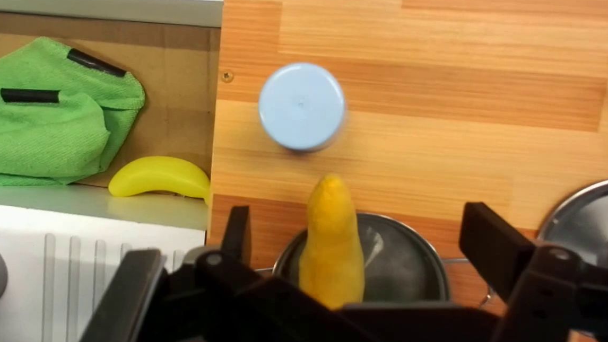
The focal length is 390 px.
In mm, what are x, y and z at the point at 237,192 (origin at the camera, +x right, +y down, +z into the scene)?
(-44, 14, 259)

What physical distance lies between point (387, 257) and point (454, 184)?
0.200ft

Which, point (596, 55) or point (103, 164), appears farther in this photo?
point (103, 164)

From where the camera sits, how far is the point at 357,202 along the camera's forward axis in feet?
0.82

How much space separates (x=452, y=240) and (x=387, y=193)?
49 mm

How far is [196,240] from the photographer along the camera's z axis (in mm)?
268

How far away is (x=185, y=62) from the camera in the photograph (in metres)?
0.34

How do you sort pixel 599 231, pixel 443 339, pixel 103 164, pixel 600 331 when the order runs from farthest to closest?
1. pixel 103 164
2. pixel 599 231
3. pixel 600 331
4. pixel 443 339

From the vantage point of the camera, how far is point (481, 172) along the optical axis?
0.787 ft

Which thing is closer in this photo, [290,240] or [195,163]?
[290,240]

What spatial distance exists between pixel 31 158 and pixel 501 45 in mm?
358

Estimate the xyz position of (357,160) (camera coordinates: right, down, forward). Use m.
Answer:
(0.034, -0.007, 0.248)

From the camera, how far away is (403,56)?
0.24m

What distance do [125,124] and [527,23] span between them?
1.047 feet

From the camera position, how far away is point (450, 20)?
0.24 meters

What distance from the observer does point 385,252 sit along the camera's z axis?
0.796 ft

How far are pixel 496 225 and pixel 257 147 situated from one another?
0.16m

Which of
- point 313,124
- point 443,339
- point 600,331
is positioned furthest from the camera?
point 313,124

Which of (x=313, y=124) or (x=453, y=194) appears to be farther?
(x=453, y=194)

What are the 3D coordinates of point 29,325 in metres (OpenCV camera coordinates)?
(-0.201, 0.113, 0.278)

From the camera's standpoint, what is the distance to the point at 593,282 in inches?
4.25

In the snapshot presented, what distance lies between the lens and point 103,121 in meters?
0.31

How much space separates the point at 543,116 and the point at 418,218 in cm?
9.4
